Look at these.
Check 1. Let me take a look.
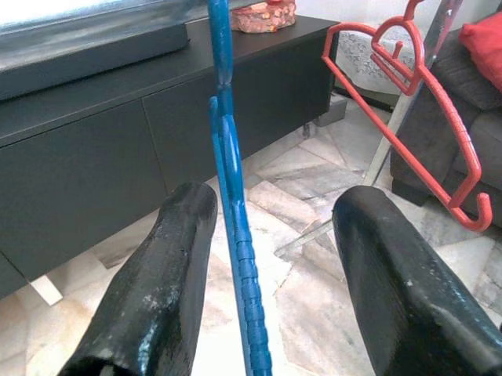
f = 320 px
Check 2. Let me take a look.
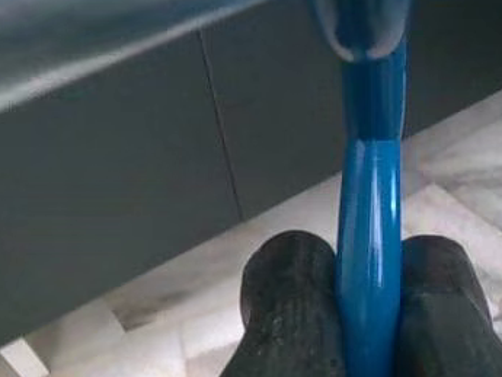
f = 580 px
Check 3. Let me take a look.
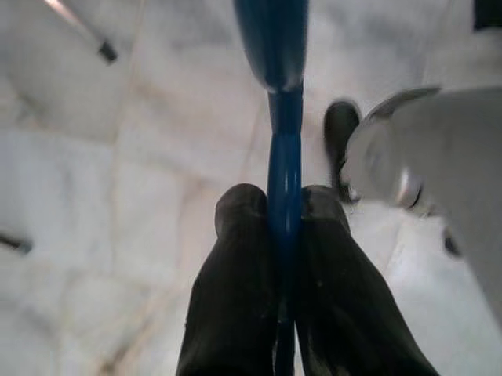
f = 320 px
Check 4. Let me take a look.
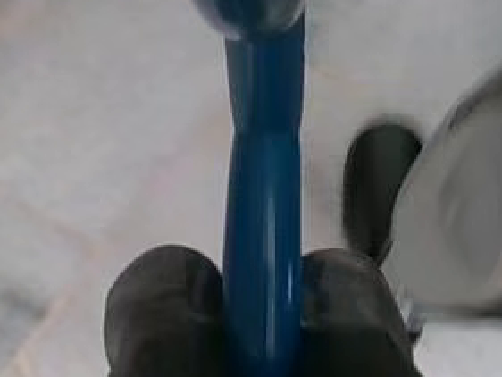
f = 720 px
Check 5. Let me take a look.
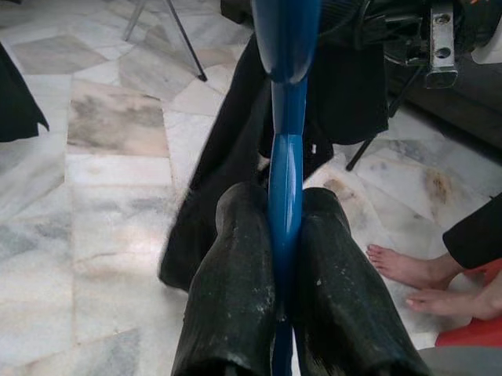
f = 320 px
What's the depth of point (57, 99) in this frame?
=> Approximately 105.1 cm.
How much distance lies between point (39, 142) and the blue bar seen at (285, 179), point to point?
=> It comes to 108.0 cm.
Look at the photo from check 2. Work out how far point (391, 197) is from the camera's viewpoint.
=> Its depth is about 7.6 cm.
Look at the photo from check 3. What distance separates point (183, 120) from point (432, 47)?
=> Straight line: 46.4 cm.
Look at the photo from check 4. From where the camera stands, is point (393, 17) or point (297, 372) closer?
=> Closer: point (297, 372)
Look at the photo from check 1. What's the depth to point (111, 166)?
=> Roughly 70.2 cm from the viewpoint.
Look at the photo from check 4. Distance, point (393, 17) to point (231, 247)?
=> About 57.2 cm, straight-line.
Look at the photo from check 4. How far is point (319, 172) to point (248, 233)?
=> I get 55.7 cm.
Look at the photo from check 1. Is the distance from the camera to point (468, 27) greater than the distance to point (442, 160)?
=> no
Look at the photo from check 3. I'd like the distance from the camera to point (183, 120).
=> That's 60.3 cm.
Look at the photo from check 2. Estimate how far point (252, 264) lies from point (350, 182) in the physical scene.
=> Just about 2.4 cm.
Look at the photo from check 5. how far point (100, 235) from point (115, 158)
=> The distance is about 25.7 cm.
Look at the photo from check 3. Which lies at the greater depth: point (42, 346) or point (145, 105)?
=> The farther one is point (42, 346).
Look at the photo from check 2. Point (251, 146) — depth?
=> 77.9 cm or so.
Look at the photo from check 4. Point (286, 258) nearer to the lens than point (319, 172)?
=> yes
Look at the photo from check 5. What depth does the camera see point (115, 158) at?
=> About 95.0 cm.
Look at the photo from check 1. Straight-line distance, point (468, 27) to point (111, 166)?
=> Roughly 90.9 cm in a straight line.
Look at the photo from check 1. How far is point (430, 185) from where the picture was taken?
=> Point (430, 185) sits about 29.6 cm away.
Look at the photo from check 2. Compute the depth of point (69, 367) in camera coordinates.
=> Approximately 95.3 cm.
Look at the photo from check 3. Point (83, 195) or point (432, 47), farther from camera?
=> Looks like point (83, 195).
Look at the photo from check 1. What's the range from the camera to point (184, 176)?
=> Maybe 86.1 cm.
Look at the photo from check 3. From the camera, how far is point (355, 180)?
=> 32.0 cm from the camera.
